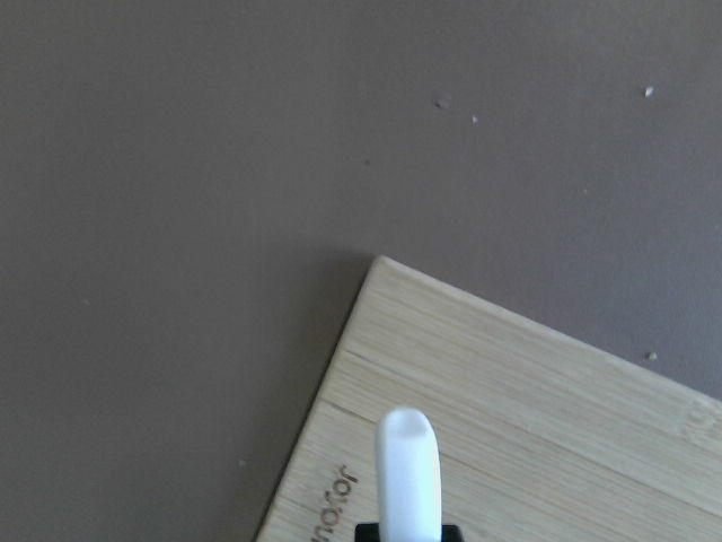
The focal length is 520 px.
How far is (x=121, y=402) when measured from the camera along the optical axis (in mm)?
240

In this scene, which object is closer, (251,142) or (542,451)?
(542,451)

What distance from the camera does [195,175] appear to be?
0.770 ft

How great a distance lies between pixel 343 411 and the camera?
0.704 feet

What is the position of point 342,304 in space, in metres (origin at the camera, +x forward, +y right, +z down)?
(0.231, -0.009, 0.015)

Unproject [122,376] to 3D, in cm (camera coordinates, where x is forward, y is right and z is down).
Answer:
(24.0, -11.0, 4.9)

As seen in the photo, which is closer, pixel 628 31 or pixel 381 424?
pixel 381 424

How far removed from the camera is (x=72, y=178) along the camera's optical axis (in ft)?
0.783

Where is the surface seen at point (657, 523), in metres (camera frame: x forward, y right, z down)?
(0.207, 0.118, 0.102)

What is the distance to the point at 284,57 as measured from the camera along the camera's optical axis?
230 mm

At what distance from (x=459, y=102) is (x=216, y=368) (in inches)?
6.29

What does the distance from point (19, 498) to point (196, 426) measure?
9.4cm

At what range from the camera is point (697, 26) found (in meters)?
0.217

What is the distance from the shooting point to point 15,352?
0.243 metres

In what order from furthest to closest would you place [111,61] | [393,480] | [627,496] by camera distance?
[111,61] → [627,496] → [393,480]

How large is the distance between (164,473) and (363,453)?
0.097 meters

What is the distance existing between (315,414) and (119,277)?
11.0cm

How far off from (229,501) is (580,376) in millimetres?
163

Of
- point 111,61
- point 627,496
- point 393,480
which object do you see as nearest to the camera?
point 393,480

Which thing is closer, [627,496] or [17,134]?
[627,496]

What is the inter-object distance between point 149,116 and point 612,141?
20.3 cm

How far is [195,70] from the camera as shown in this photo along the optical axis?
0.233 metres

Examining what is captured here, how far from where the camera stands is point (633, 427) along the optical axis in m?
0.207
